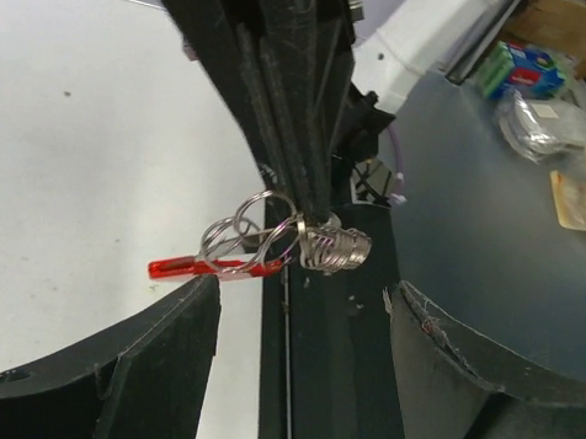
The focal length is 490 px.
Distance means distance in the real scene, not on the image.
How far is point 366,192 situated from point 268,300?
205 millimetres

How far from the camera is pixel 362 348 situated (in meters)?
0.50

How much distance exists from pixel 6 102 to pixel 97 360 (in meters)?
0.55

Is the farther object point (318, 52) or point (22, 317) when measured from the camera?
point (22, 317)

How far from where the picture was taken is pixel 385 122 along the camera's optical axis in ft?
1.63

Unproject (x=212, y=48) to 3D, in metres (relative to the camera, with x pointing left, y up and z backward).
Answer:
(0.026, 0.056, -0.160)

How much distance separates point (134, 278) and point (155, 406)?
0.40 meters

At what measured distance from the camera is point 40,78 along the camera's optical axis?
1.852ft

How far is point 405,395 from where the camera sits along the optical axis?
11.8cm

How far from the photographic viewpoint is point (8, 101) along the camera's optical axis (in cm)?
53.6

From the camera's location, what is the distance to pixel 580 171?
0.76 meters

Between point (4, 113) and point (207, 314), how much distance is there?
500mm

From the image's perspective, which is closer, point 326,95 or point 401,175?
point 326,95

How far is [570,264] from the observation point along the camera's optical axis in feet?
2.18

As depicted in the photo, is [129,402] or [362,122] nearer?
[129,402]

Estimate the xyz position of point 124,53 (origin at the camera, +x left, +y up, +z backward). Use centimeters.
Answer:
(21.1, 20.9, -62.3)

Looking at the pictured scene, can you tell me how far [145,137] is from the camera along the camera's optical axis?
56.4 centimetres
